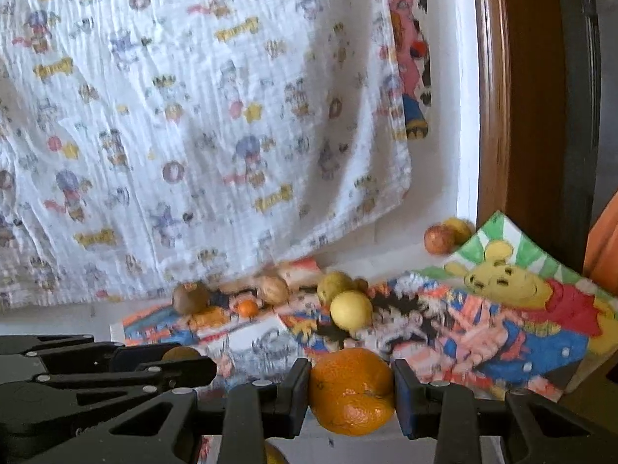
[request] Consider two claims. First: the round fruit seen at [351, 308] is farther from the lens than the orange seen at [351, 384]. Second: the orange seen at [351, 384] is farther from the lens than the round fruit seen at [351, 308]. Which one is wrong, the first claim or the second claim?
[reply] the second claim
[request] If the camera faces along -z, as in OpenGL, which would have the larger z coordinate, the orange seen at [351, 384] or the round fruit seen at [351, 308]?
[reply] the orange
